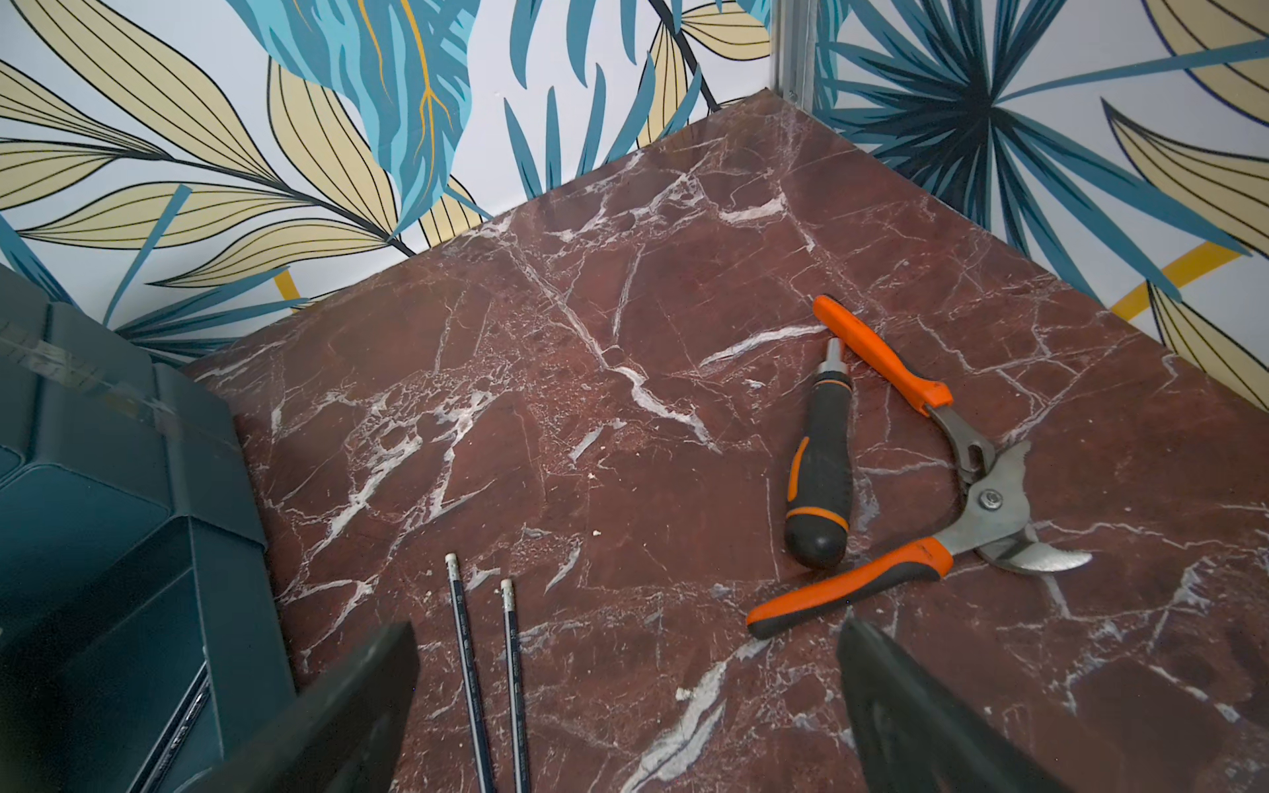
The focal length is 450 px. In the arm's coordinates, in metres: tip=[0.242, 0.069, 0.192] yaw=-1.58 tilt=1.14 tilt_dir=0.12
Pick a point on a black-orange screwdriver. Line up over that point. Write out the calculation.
Black-orange screwdriver: at (821, 481)
Spot straight below the gripper: (716, 716)
Gap right in the picture ≈ 0.074 m
Gap up in the picture ≈ 0.100 m
Picture right, in the arm's axes = (cos(yaw), sin(yaw)) = (cos(-1.58), sin(-1.58)) = (-0.009, -1.000)
Picture up, in the arm's axes = (-sin(yaw), cos(yaw)) = (1.000, -0.009)
Move = gap right × picture right + gap up × picture up = 0.074 × (-0.009, -1.000) + 0.100 × (1.000, -0.009) = (0.099, -0.075) m
New position = tip + move = (0.242, 0.069) + (0.099, -0.075) = (0.341, -0.006) m
Length of the move = √(0.099² + (-0.075)²) = 0.124 m
Already lined up (within 0.02 m)? 0.124 ≥ 0.02, so no
